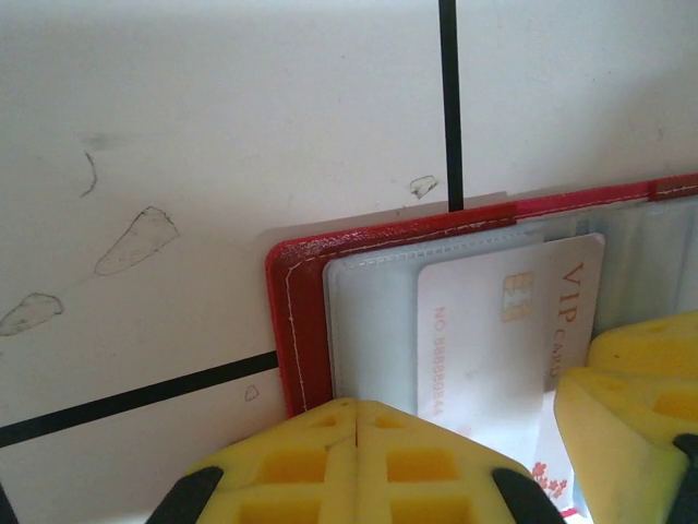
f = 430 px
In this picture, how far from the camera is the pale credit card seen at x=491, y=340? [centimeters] Somewhere near 10.0 centimeters.
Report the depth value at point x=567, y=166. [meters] It's roughly 0.105 meters from the lens.
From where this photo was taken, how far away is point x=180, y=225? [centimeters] 7.7 centimeters from the camera.
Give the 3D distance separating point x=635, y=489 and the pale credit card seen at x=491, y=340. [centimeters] Roughly 3.7 centimeters in a straight line.
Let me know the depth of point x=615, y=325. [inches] I'd estimate 4.6 inches.
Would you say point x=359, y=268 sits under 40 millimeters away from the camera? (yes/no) no
